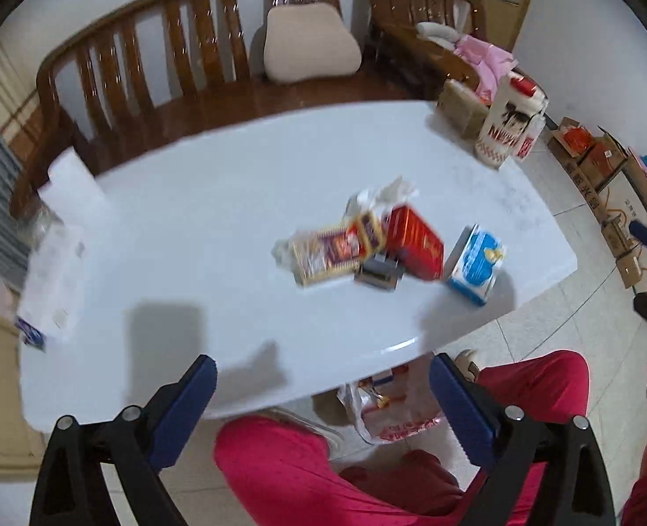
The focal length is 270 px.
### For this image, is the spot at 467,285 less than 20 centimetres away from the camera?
No

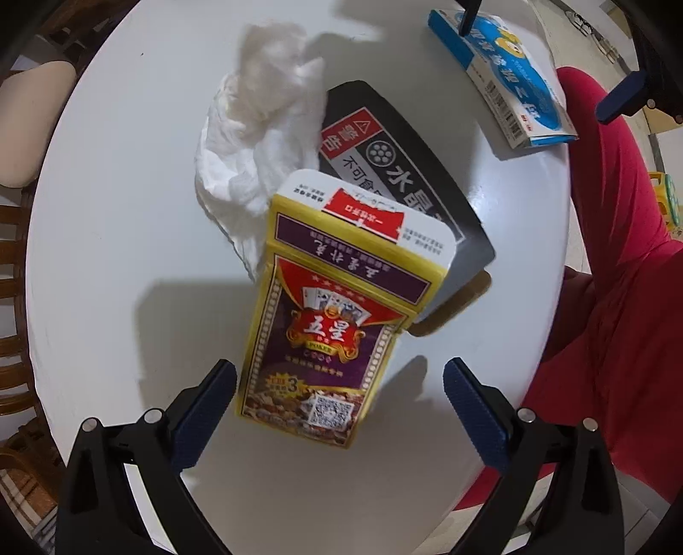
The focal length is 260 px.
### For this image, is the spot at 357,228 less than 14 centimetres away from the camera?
Yes

